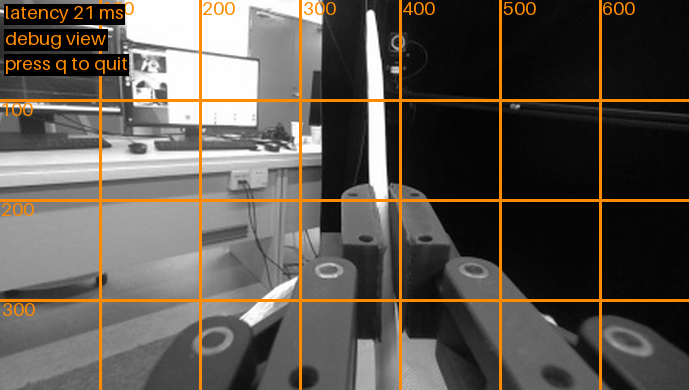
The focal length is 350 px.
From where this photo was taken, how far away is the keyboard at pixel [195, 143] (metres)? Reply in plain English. From the lens, the keyboard at pixel [195, 143] is about 1.59 m away.
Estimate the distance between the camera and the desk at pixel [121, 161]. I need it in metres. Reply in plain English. Relative to the camera, the desk at pixel [121, 161] sits at a depth of 1.24 m.
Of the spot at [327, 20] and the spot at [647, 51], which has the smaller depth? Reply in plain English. Of the spot at [327, 20] and the spot at [647, 51], nearest the camera position is the spot at [647, 51].
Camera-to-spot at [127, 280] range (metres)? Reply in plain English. The distance between the lens and the spot at [127, 280] is 1.80 m.
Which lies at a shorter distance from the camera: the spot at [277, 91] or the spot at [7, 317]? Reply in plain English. Between the spot at [277, 91] and the spot at [7, 317], the one that comes first in depth is the spot at [7, 317].
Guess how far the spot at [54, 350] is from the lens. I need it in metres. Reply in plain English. By my estimate, the spot at [54, 350] is 1.32 m from the camera.
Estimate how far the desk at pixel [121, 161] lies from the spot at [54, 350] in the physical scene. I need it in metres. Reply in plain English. The distance separating the spot at [54, 350] and the desk at pixel [121, 161] is roughly 0.77 m.
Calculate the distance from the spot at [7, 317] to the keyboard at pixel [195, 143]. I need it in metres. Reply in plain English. The segment joining the spot at [7, 317] and the keyboard at pixel [195, 143] has a length of 1.05 m.
